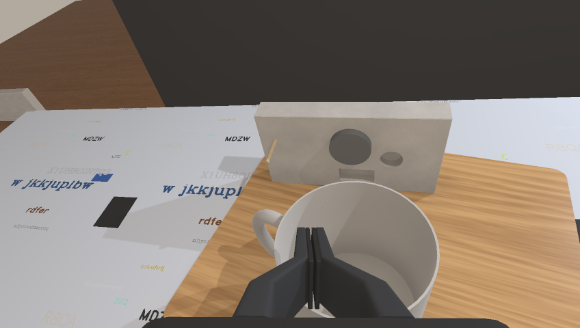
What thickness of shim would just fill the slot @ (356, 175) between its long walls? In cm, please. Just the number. 1.7
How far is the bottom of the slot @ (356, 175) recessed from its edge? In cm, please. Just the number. 1.0
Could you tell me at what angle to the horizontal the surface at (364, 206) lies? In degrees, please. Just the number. 90
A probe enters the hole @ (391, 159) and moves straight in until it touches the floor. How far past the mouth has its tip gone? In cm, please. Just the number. 0.9
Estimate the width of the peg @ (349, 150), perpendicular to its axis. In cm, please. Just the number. 3.7
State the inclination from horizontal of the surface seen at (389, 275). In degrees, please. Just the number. 0
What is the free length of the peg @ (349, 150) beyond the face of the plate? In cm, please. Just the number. 0.7
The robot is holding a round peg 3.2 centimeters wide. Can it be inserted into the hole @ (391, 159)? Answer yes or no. No
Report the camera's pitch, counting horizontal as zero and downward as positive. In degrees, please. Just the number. 44
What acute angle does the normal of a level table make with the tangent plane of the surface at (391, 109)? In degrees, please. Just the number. 90
